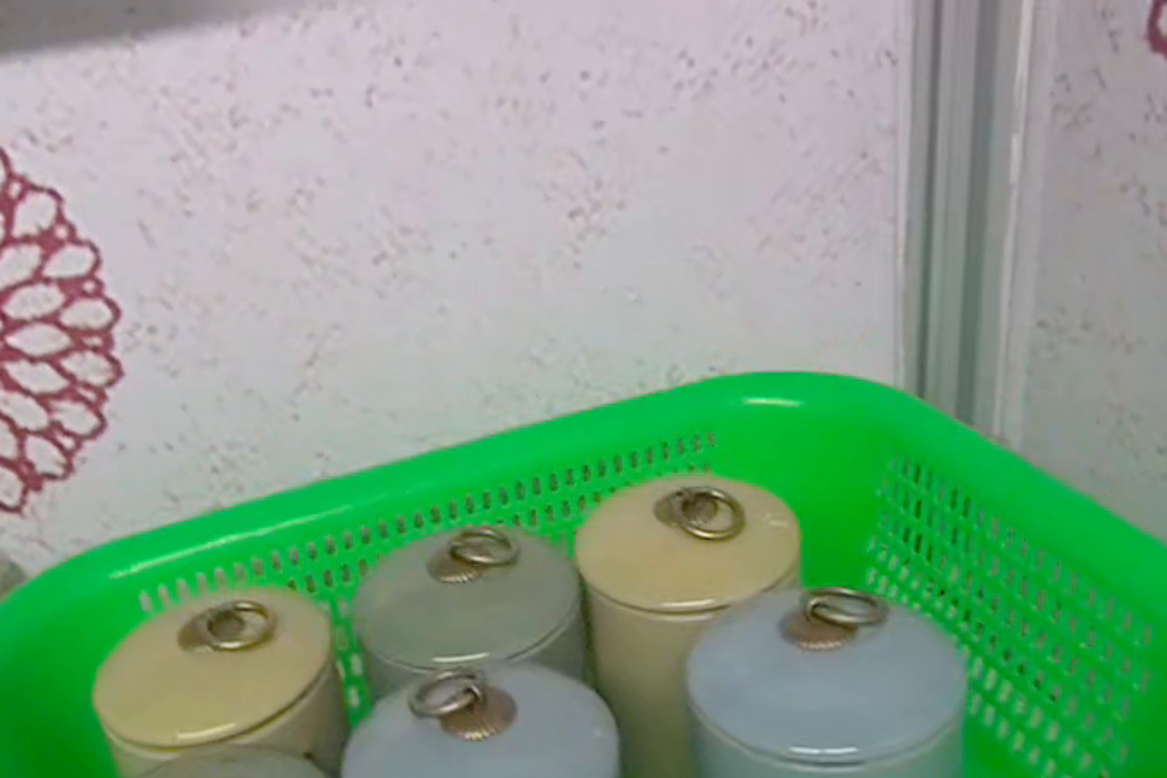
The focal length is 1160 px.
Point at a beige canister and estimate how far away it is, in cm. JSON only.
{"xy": [224, 670], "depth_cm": 38.0}
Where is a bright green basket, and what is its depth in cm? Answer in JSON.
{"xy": [1143, 692], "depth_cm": 35.1}
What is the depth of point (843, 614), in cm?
34.3
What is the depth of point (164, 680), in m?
0.382
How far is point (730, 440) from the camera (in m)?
0.490
